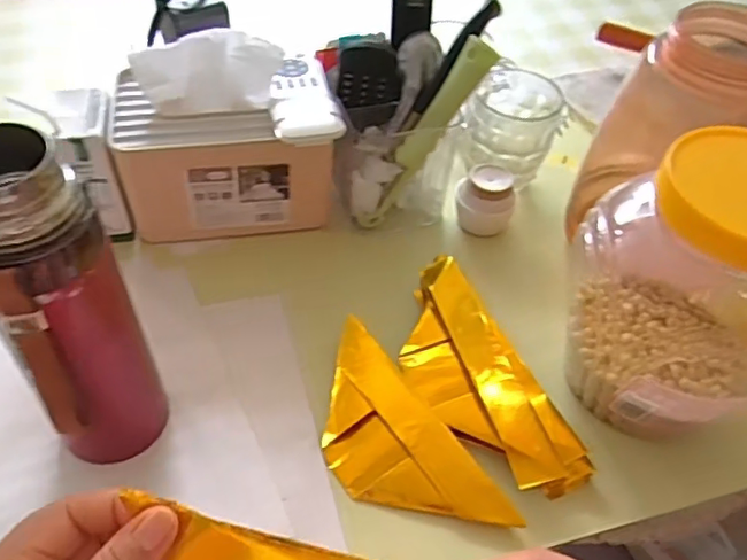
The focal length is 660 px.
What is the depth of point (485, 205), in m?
0.54
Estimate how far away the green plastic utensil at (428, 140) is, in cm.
52.8
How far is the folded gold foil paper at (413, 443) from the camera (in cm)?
43.0
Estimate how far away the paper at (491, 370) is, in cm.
46.2
